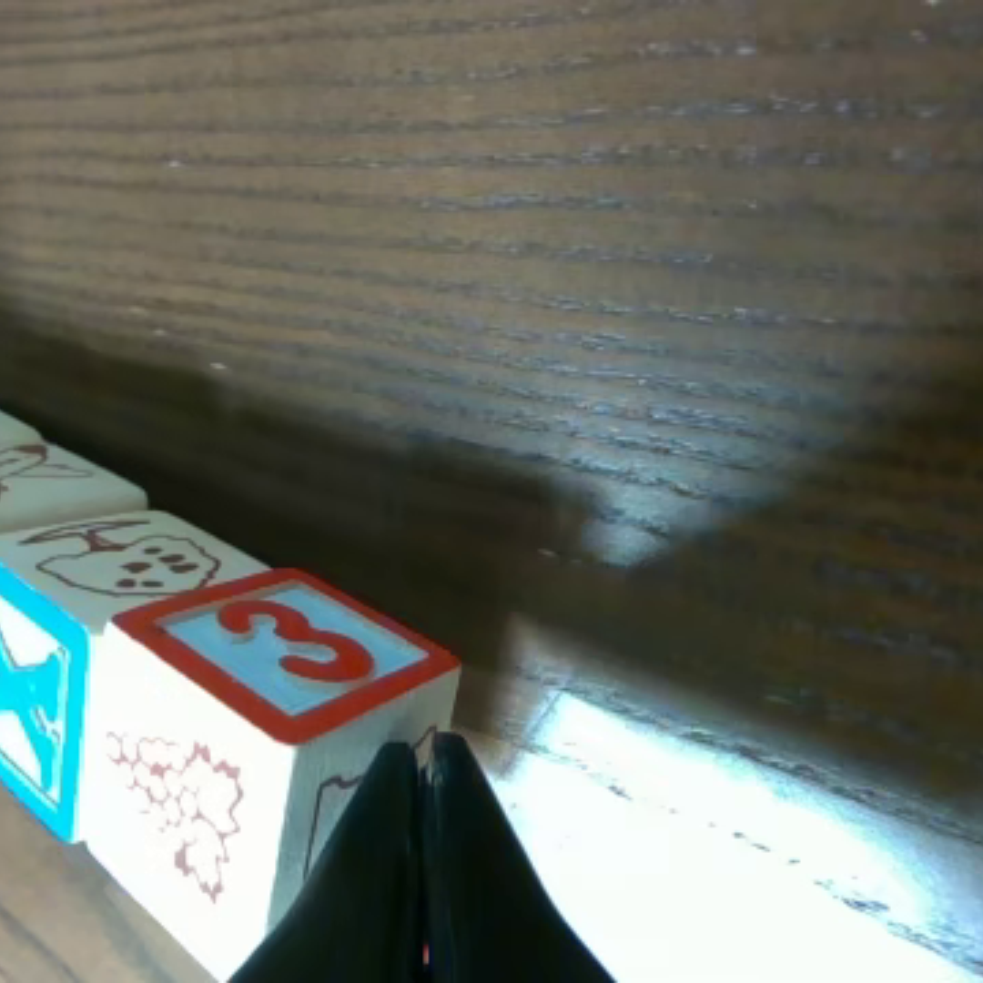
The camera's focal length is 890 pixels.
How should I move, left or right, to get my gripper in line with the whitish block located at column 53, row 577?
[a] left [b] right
[a] left
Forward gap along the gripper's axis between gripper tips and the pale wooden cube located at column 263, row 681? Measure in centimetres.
0.6 cm
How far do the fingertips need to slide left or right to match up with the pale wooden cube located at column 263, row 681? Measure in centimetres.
1.4 cm to the left
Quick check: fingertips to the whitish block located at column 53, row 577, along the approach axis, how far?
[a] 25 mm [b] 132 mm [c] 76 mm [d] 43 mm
[a] 25 mm
